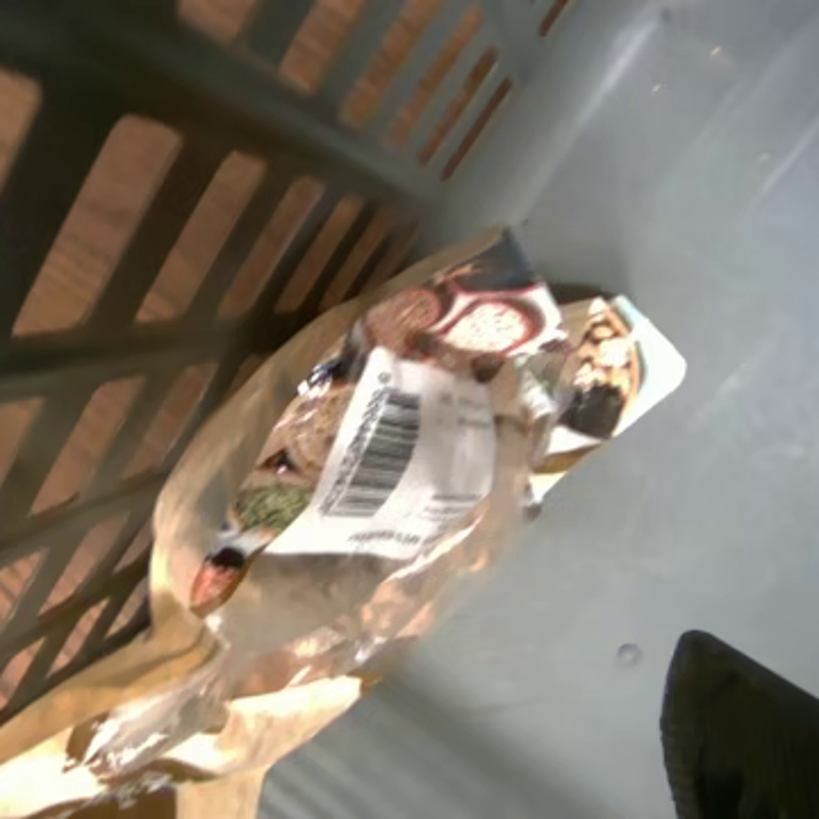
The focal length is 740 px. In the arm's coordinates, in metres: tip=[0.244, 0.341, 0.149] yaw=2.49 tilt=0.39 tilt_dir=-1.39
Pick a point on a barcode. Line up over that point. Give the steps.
Barcode: pixel (387, 451)
Going straight down, the gripper lands at: (380, 541)
Error right in the picture ≈ 0.002 m
Error up in the picture ≈ 0.020 m
Picture right, in the arm's axes = (cos(yaw), sin(yaw)) = (cos(2.49), sin(2.49)) = (-0.795, 0.606)
Picture up, in the arm's axes = (-sin(yaw), cos(yaw)) = (-0.606, -0.795)
Move = error right × picture right + error up × picture up = 0.002 × (-0.795, 0.606) + 0.020 × (-0.606, -0.795) = (-0.014, -0.015) m
Goal = tip + move = (0.244, 0.341) + (-0.014, -0.015) = (0.230, 0.326) m
Length of the move = √((-0.014)² + (-0.015)²) = 0.021 m
Lined up already (within 0.02 m)? 0.021 ≥ 0.02, so no
